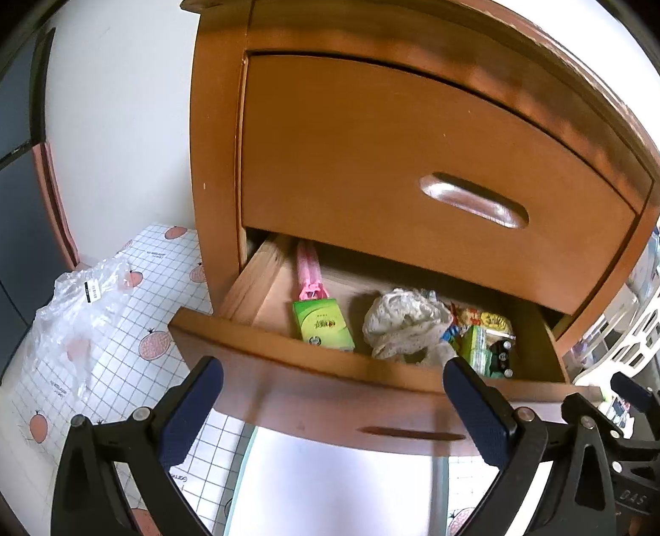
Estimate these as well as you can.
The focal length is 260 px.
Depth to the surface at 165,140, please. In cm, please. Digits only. 58.4
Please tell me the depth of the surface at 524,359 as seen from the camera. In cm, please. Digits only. 26.9
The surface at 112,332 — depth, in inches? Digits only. 15.6
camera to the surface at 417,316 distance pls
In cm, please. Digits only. 28.8
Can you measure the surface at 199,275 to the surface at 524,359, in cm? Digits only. 66.7
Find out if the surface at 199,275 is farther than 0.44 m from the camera Yes
